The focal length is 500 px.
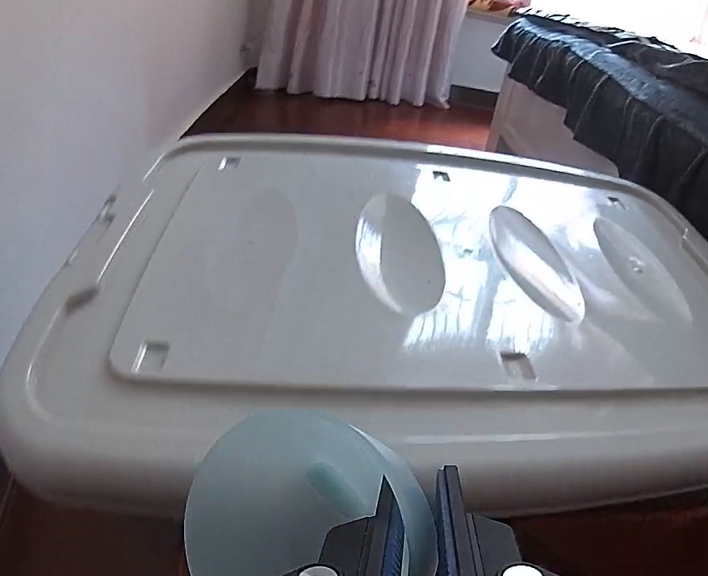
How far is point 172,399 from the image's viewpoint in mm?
257

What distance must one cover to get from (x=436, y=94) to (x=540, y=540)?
2.059 meters

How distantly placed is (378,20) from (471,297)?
6.004ft

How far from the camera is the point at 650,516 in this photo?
25.7cm

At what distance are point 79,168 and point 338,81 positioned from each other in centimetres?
141.8

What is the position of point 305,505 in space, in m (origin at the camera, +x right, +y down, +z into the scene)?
(-0.013, 0.052, 0.112)

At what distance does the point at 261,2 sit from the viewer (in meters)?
1.807

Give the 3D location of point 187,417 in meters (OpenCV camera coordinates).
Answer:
(-0.090, 0.065, 0.248)

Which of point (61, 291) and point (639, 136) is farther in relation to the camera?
point (639, 136)

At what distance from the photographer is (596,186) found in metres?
0.581

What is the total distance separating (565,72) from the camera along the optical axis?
943 millimetres

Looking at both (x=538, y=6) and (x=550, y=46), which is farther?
(x=538, y=6)

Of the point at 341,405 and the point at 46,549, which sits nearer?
the point at 341,405

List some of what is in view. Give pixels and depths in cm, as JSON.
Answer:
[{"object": "white plastic bin lid", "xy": [420, 294], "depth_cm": 35.4}, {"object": "red-lined bin", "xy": [630, 567], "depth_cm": 27.5}]

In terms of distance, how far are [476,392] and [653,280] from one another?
264 millimetres

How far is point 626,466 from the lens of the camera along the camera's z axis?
23.4 centimetres

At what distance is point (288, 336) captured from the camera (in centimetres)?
30.6

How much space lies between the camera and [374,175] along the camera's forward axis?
1.679ft
